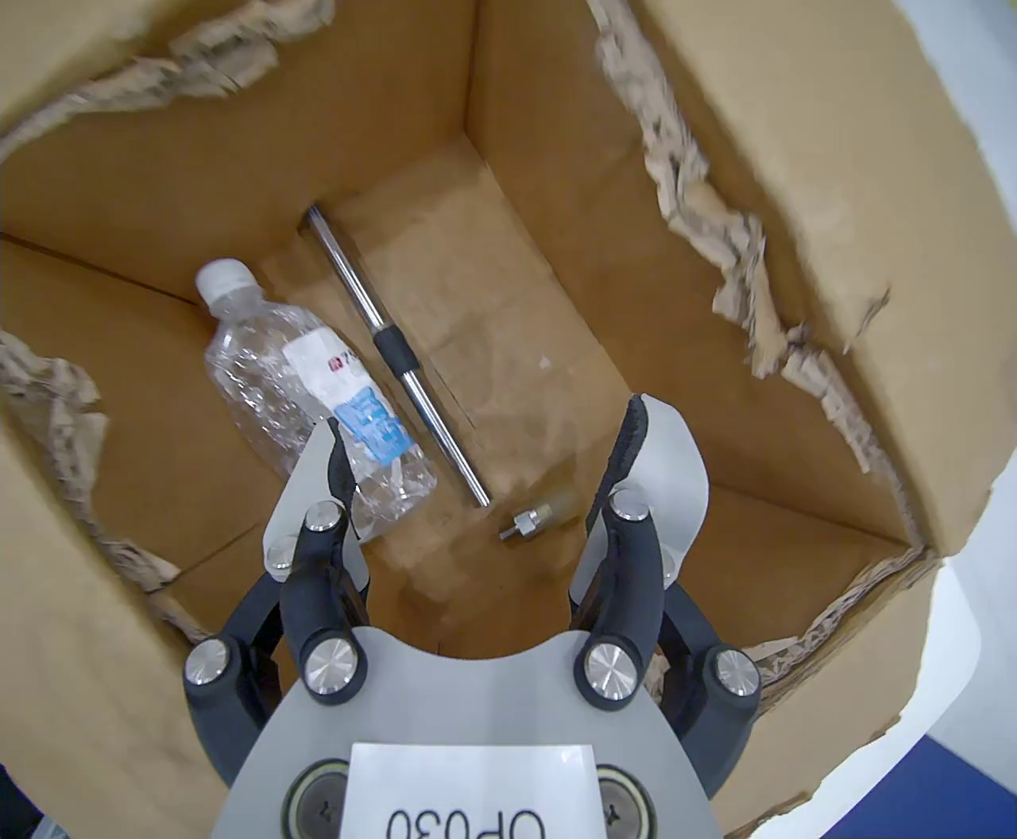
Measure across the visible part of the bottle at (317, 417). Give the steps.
True size ~ 19.0 cm
Edge pixels: (200, 271), (398, 517)
Size in the image = sqrt((398 - 200)**2 + (517 - 271)**2) = 316 px
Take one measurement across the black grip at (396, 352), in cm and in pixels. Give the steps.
True size ~ 3.2 cm
Edge pixels: (383, 329), (407, 371)
Size in the image = sqrt((407 - 383)**2 + (371 - 329)**2) = 48 px
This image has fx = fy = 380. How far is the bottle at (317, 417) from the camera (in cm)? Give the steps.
Distance from the camera = focal length * true size / size in the image = 380 * 19.0 / 316 = 22.8 cm
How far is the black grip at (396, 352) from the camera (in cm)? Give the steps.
Distance from the camera = focal length * true size / size in the image = 380 * 3.2 / 48 = 25.3 cm
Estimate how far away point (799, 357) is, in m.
0.132
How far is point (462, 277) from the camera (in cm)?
27.1
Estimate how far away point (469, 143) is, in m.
0.264
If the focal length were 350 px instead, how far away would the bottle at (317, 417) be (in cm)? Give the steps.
Distance from the camera = focal length * true size / size in the image = 350 * 19.0 / 316 = 21.0 cm
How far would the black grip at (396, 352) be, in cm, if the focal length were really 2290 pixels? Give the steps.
Distance from the camera = focal length * true size / size in the image = 2290 * 3.2 / 48 = 152.7 cm
